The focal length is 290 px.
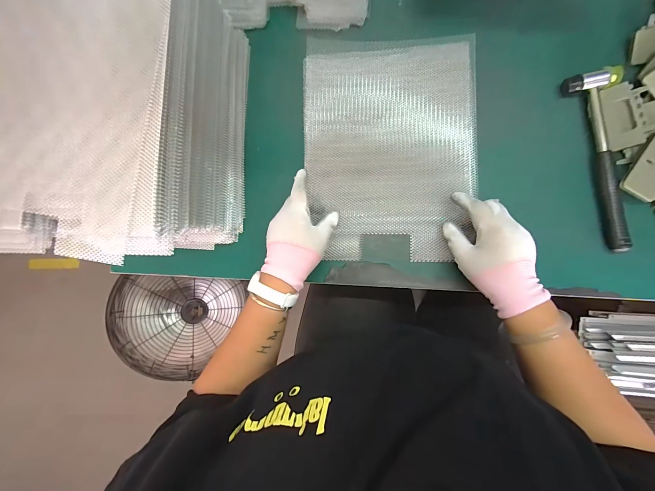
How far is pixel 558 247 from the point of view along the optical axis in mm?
450

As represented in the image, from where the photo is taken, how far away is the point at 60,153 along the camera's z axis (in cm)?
32.7

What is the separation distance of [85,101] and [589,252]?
2.206ft

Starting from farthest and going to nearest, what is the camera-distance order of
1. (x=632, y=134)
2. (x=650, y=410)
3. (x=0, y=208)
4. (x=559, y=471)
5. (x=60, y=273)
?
(x=60, y=273)
(x=650, y=410)
(x=632, y=134)
(x=0, y=208)
(x=559, y=471)

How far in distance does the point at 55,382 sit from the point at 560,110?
88.76 inches

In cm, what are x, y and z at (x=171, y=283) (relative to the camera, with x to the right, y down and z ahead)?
(-49.3, 12.1, 92.3)

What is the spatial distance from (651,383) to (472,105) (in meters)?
0.605

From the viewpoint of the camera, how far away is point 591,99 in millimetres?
399

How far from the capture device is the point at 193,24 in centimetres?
35.8

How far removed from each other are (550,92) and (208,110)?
1.620ft

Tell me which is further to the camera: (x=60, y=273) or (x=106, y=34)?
(x=60, y=273)

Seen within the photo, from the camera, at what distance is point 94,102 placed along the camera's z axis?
0.322 meters

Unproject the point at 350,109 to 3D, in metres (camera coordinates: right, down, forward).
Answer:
(0.036, -0.211, 0.452)

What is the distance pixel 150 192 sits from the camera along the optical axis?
30.8cm

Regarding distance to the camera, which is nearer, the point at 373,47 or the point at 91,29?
the point at 91,29

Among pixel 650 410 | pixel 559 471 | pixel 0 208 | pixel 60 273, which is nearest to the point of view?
pixel 559 471

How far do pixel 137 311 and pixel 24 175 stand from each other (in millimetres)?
654

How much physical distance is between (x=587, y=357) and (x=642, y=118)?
31.9 centimetres

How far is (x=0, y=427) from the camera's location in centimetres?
146.0

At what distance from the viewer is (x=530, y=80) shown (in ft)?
1.471

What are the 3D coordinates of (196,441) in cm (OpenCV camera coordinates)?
(-10.4, 15.6, 23.3)

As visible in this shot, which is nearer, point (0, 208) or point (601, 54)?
point (0, 208)

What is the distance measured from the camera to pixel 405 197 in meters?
0.447
